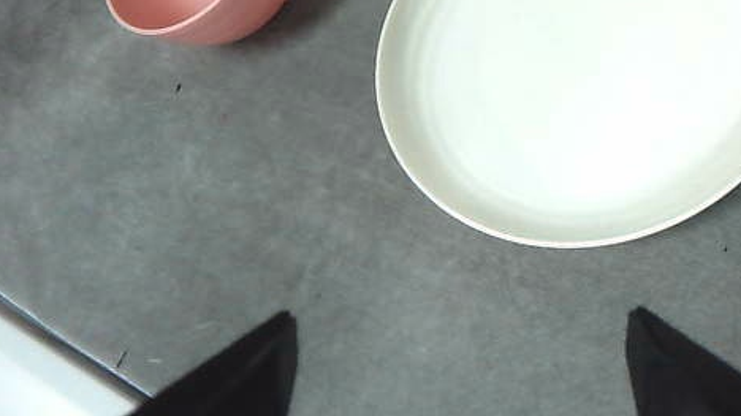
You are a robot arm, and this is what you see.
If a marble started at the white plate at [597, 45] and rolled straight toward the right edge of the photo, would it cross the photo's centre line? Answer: no
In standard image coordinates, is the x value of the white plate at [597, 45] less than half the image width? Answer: no
